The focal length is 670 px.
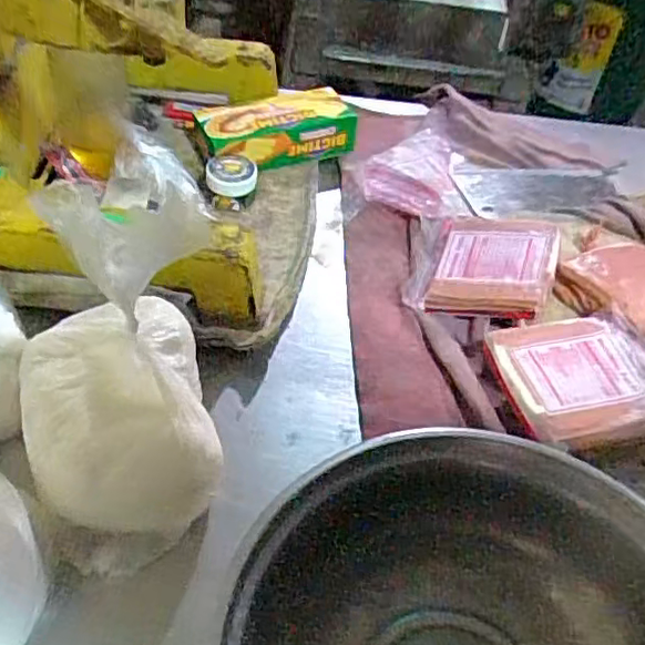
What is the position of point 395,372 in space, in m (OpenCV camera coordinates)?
(0.060, 0.043, 0.562)

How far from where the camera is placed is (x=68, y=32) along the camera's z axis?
1.365ft

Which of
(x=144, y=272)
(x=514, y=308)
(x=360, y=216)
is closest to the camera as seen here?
(x=144, y=272)

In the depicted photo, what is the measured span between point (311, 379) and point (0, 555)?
282 mm

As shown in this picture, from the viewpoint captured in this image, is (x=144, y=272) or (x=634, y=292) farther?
(x=634, y=292)

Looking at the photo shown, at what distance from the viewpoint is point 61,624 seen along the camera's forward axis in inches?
15.11

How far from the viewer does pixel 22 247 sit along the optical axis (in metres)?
0.514

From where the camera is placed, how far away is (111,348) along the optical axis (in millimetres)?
416

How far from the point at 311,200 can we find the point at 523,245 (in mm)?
214

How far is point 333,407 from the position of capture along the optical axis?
53.0 centimetres

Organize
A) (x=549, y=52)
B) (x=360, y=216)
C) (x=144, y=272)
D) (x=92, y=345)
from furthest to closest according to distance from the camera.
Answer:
(x=549, y=52) > (x=360, y=216) > (x=92, y=345) > (x=144, y=272)

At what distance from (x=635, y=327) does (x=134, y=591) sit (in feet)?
1.397

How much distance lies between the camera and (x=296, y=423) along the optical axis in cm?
51.4

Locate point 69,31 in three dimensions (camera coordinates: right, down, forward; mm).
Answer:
(-155, -176, 414)

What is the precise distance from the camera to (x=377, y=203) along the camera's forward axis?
0.695 metres

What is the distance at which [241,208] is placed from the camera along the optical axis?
66.5 cm

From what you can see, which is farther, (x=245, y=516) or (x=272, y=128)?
(x=272, y=128)

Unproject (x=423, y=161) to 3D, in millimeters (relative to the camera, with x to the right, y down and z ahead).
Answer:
(107, -171, 744)

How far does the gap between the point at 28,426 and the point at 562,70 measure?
2088 mm

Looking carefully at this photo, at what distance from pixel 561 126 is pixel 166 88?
47.4 cm

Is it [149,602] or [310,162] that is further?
[310,162]

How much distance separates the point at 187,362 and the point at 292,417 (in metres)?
0.105

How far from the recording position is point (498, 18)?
1655 mm
